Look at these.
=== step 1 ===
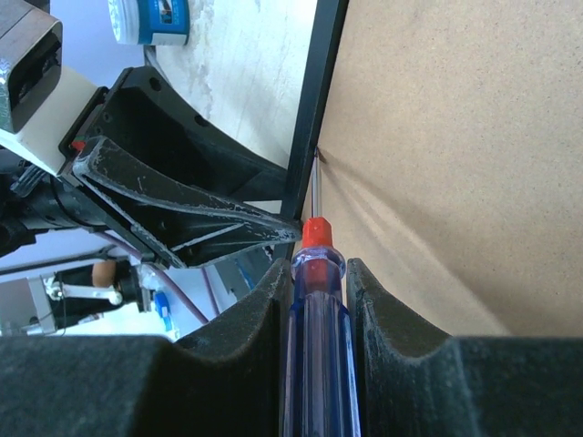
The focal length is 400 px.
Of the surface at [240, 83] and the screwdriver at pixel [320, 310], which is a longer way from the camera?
the surface at [240, 83]
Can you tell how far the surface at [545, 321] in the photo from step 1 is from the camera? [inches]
4.6 inches
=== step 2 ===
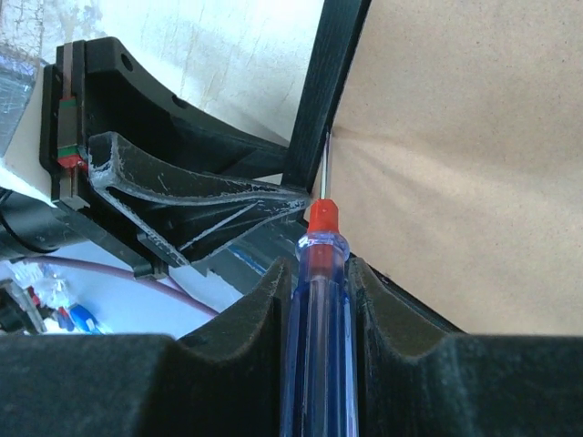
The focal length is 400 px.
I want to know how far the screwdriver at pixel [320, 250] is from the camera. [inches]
5.6 inches
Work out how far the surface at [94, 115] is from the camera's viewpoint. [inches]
6.7 inches
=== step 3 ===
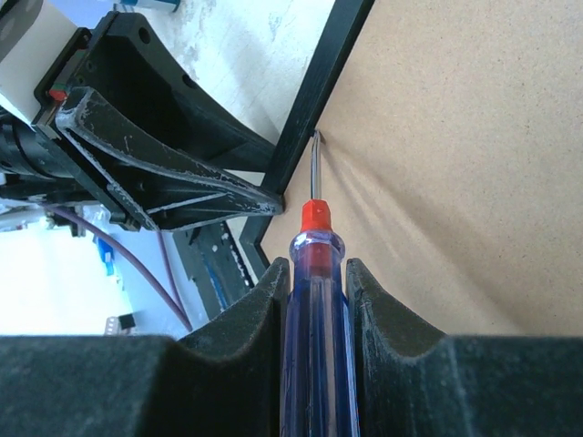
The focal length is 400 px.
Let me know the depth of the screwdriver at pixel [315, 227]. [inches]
6.0 inches
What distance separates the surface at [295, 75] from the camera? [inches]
10.1 inches
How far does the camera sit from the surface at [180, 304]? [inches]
20.2 inches
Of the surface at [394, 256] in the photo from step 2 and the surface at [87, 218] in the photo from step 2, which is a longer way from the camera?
the surface at [394, 256] in the photo from step 2
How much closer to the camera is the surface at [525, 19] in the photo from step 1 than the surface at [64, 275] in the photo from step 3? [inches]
109.1 inches
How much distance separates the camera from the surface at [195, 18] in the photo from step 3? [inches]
14.9 inches
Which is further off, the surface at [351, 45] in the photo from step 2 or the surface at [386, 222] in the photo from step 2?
the surface at [386, 222] in the photo from step 2
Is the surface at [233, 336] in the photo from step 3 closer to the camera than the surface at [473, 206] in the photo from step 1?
yes
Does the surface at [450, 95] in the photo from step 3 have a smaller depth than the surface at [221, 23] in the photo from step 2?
yes
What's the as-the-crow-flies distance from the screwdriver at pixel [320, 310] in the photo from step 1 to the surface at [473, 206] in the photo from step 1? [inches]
2.6 inches
